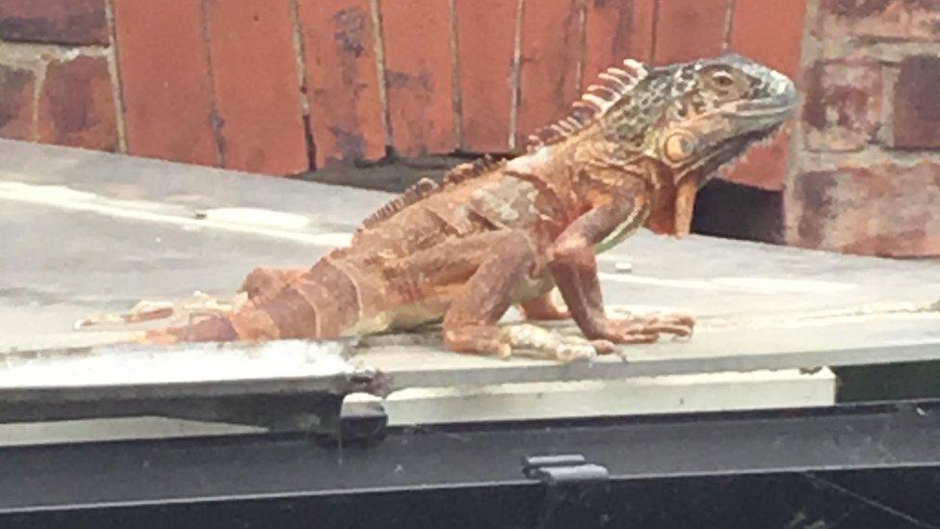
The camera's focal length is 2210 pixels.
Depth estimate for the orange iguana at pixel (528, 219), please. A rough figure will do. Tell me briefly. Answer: Estimated at 5 ft.
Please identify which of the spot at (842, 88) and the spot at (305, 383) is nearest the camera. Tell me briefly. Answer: The spot at (305, 383) is closer.
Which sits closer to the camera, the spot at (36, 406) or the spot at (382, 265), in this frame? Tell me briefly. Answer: I'd say the spot at (36, 406).
